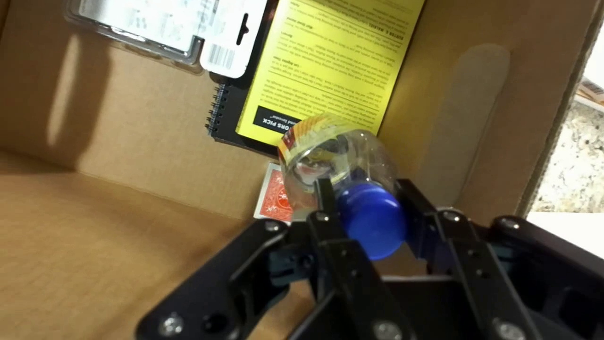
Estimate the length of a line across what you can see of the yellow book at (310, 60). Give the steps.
Actual size ≈ 13.7 cm
Edge pixels: (265, 45), (392, 87)
Apparent size = sqrt((392 - 265)^2 + (87 - 45)^2) = 134 px
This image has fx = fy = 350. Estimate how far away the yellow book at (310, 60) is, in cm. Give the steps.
Distance = focal length * actual size / apparent size = 350 * 13.7 / 134 = 35.8 cm
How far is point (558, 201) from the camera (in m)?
0.48
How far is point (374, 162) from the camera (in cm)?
18.5
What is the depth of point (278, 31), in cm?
33.8
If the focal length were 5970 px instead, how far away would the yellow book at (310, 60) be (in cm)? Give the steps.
Distance = focal length * actual size / apparent size = 5970 * 13.7 / 134 = 610.4 cm
